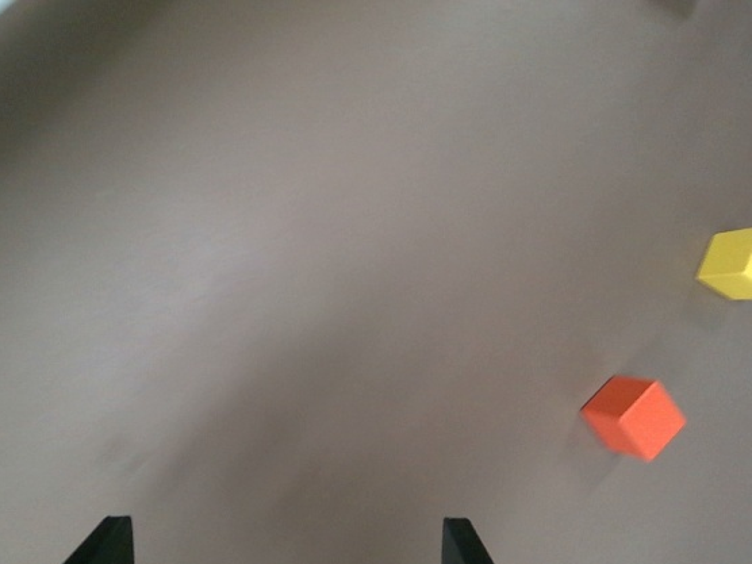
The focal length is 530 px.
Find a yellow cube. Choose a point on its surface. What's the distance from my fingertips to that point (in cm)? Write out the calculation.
Where the fingertips would meet: pixel (290, 528), depth ≈ 16.4 cm
Yellow cube: pixel (728, 264), depth ≈ 48.7 cm
Forward = object depth - fingertip depth = 48.7 - 16.4 = 32.3 cm
Right of the fingertips ≈ 39.0 cm
Down from the fingertips ≈ -12.4 cm
Total distance = sqrt(forward^2 + right^2 + down^2) = sqrt(32.3^2 + 39.0^2 + (-12.4)^2) = 52.1 cm
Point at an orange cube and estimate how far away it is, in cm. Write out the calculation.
Location: (633, 418)
Opposite edges: (605, 445), (663, 387)
Size in the image = sqrt((663 - 605)^2 + (445 - 387)^2) = 82 px
Physical size ≈ 7.4 cm
Distance = focal length * physical size / size in the image = 530 * 7.4 / 82 = 47.8 cm
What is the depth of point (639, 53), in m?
0.494
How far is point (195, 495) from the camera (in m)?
0.406
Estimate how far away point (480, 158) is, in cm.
45.7
